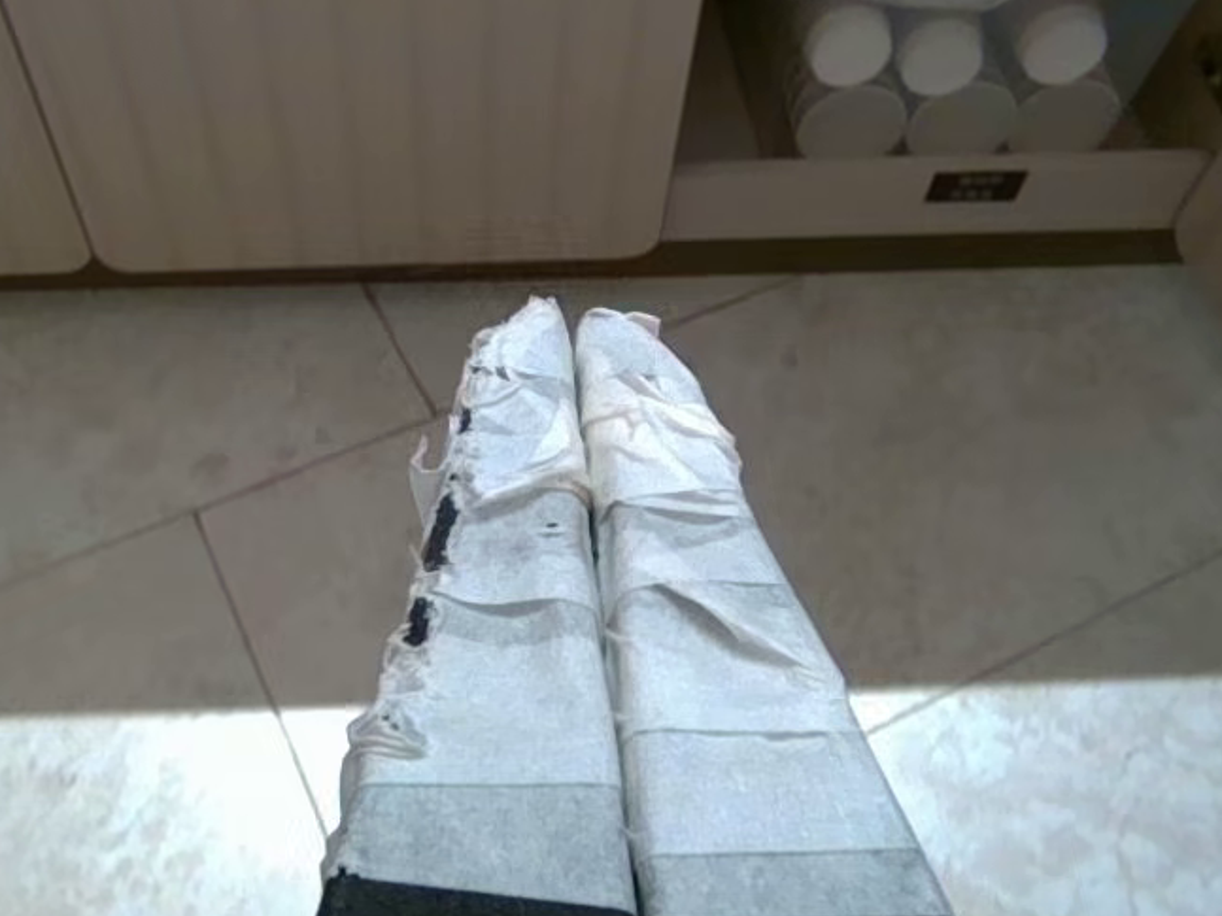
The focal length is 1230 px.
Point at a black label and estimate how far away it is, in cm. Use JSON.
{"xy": [966, 187], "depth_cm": 89.7}
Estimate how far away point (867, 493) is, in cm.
85.8
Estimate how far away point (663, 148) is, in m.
0.827
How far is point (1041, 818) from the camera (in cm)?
72.7
